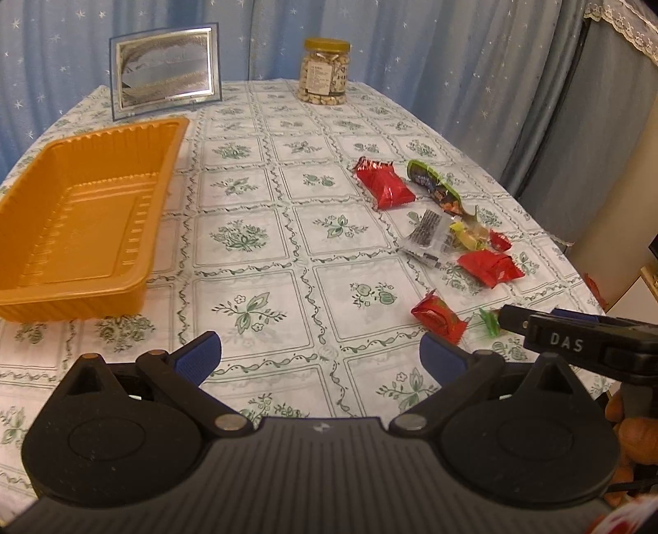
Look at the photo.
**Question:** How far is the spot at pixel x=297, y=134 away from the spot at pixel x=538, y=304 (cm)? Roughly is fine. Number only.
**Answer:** 40

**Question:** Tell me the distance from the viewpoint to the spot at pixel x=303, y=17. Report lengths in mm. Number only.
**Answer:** 666

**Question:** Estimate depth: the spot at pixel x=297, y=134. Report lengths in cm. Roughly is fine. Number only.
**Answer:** 45

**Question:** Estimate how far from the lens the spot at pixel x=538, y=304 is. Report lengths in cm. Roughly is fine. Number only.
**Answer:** 26

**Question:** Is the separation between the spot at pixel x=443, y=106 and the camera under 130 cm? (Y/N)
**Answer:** Y

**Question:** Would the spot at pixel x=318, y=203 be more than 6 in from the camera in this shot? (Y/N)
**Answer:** Y

